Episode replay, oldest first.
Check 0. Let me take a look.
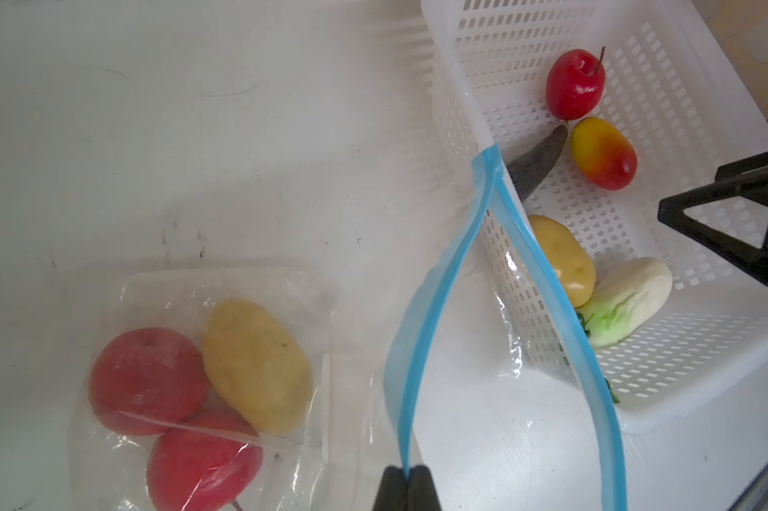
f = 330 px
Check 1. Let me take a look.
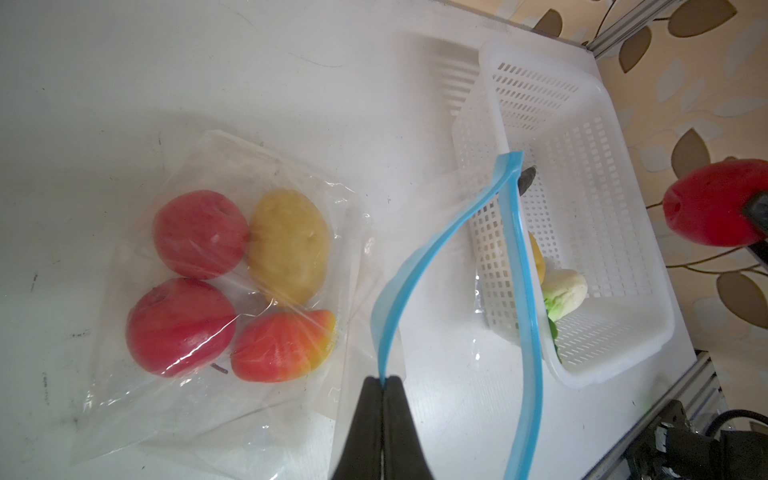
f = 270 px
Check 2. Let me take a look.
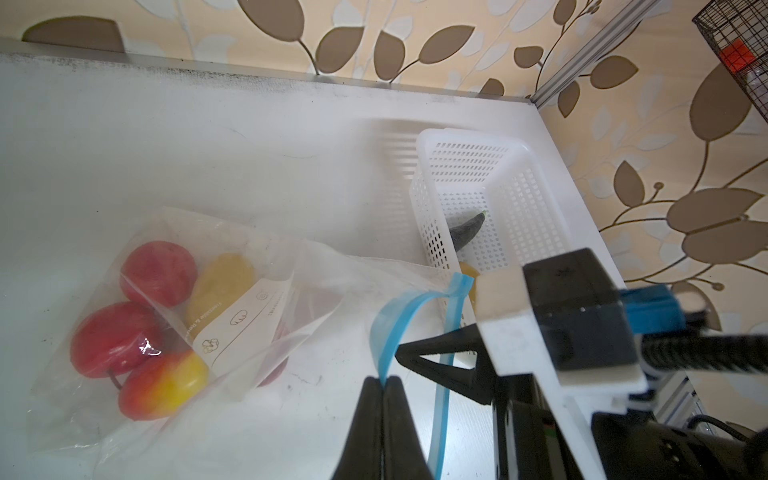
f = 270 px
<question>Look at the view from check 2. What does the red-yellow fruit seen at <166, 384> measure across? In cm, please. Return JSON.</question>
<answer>{"result_cm": 4.8}</answer>
